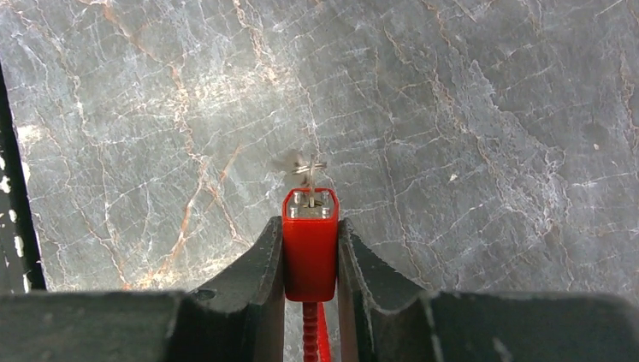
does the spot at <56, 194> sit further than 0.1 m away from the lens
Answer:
Yep
